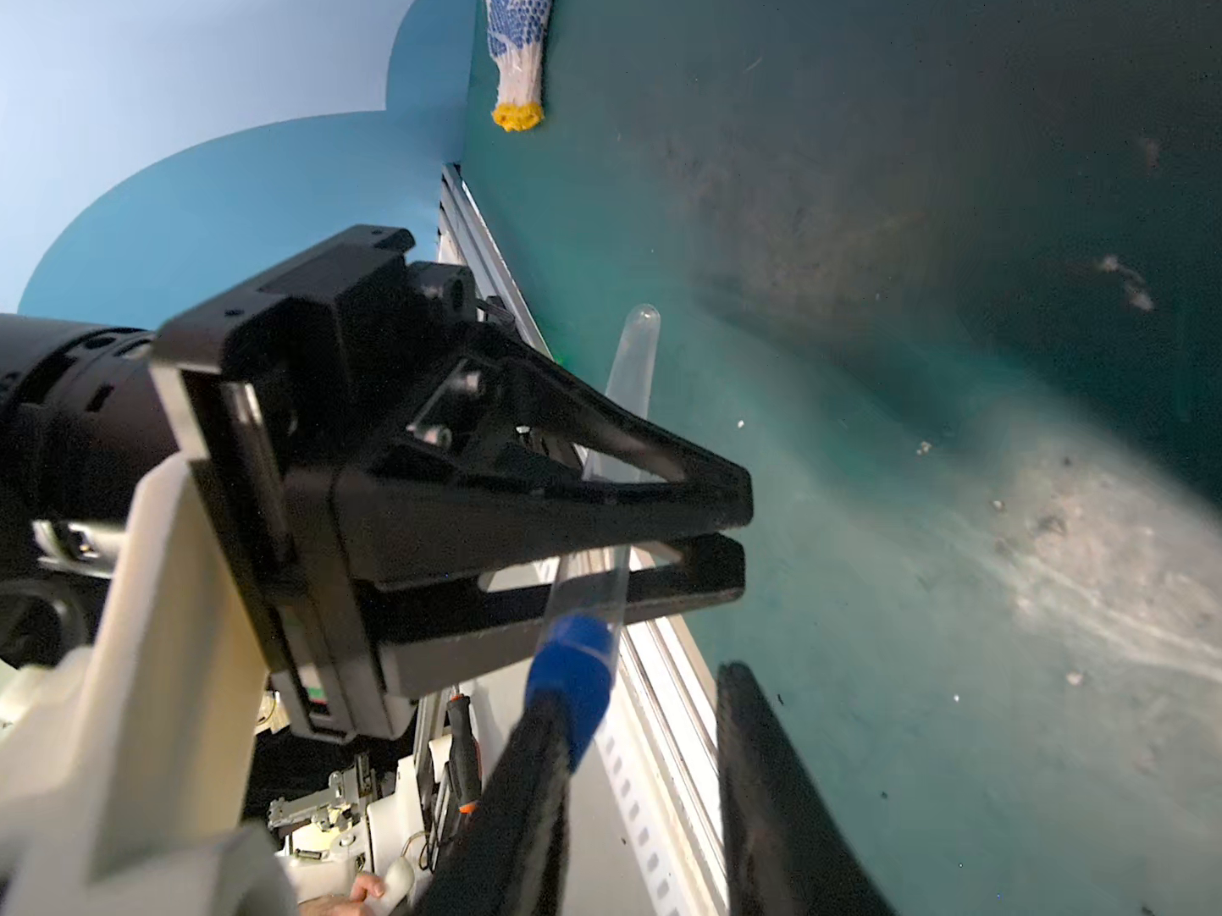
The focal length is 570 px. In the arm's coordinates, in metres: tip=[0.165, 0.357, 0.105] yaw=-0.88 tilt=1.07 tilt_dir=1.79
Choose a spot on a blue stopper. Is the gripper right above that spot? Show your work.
Blue stopper: pixel (575, 656)
Going straight down, the gripper lands at: (635, 707)
Gap right in the image ~ -0.002 m
Gap up in the image ~ 0.010 m
Image right, in the arm's axes = (cos(yaw), sin(yaw)) = (cos(-0.88), sin(-0.88)) = (0.637, -0.771)
Image up, in the arm's axes = (-sin(yaw), cos(yaw)) = (0.771, 0.637)
Move = gap right * image right + gap up * image up = -0.002 * (0.637, -0.771) + 0.010 * (0.771, 0.637) = (0.006, 0.008) m
Target = tip + move = (0.165, 0.357) + (0.006, 0.008) = (0.171, 0.365) m
Length of the move = sqrt(0.006**2 + 0.008**2) = 0.010 m
Lined up (within 0.02 m)? 0.010 < 0.02, so yes
